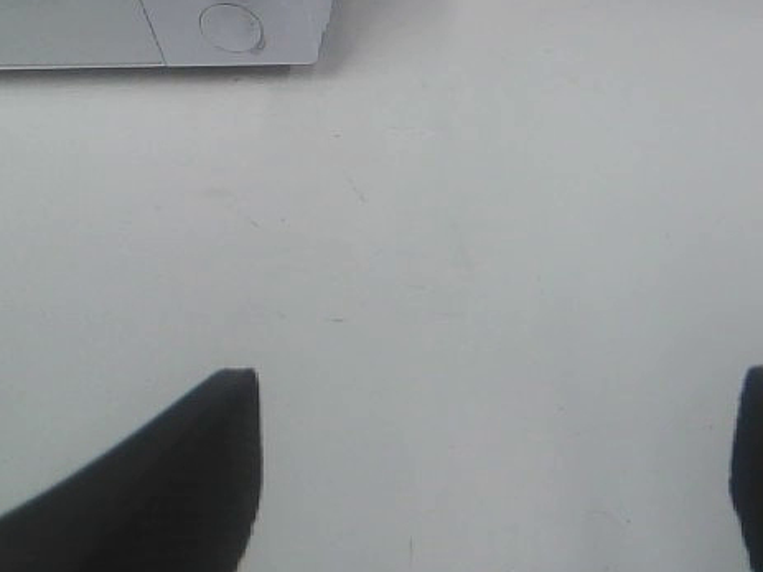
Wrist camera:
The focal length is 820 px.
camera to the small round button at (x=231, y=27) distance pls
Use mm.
Depth: 488 millimetres.
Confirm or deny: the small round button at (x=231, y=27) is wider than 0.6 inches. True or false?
True
